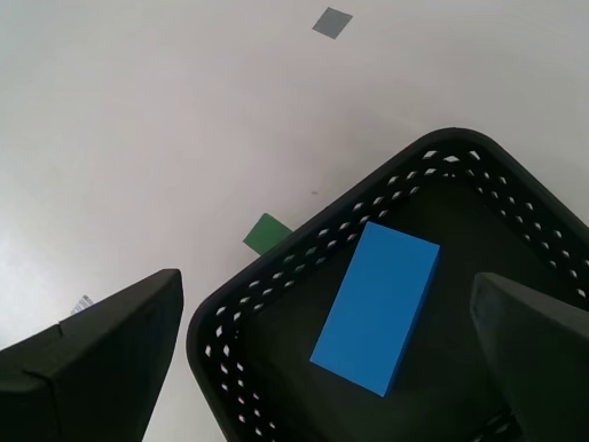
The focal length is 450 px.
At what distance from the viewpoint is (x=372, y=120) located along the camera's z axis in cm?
30.6

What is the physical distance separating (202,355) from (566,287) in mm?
203

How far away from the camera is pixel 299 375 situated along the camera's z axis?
0.272 metres

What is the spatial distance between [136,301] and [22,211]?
0.355 metres

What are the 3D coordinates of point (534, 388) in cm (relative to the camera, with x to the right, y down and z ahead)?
(4.5, 3.1, 8.3)

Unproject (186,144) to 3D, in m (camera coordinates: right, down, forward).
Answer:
(-0.085, -0.060, 0.345)

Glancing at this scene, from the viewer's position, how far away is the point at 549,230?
8.82 inches

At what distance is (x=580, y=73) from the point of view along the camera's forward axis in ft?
0.903

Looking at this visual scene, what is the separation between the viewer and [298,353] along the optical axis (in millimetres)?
275

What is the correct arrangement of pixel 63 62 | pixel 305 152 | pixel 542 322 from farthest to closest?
pixel 63 62 → pixel 305 152 → pixel 542 322

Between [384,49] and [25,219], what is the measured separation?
0.323m

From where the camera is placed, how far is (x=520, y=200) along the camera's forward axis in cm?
23.0

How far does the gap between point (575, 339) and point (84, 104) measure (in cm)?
41.2

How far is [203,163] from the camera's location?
33.6 cm

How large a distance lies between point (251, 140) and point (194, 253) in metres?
0.094

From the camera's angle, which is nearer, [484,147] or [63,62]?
[484,147]

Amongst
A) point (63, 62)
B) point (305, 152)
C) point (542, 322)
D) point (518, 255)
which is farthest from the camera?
point (63, 62)

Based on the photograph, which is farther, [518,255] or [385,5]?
[385,5]

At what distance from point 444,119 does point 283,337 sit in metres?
0.177

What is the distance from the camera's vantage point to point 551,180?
0.264 m

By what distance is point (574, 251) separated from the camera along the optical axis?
8.47 inches

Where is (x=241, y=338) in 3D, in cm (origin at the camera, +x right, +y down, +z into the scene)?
(-3.4, 7.5, 28.3)
